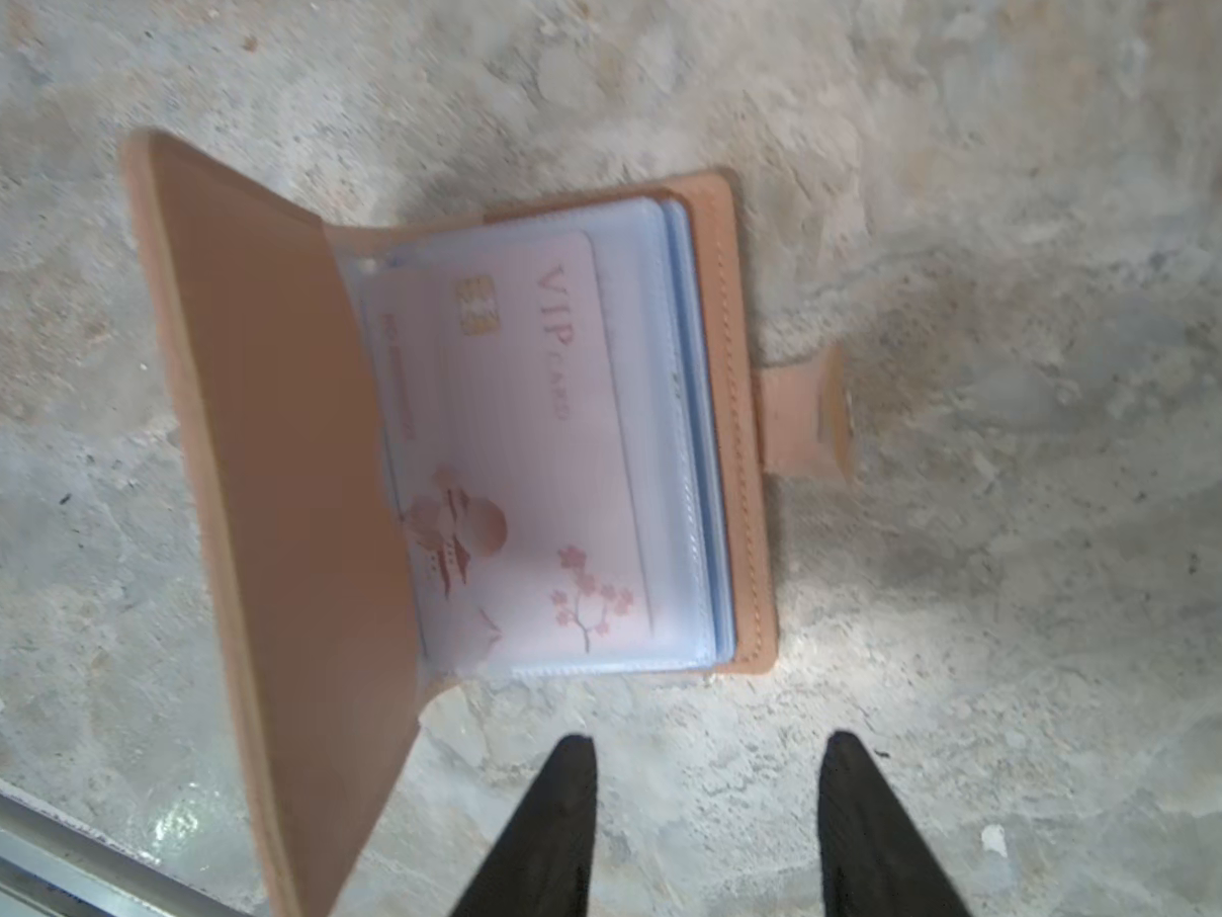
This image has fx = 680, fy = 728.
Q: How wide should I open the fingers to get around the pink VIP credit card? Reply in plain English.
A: Close to 2.1 in.
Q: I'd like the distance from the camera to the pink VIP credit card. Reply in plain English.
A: Close to 6.1 in.
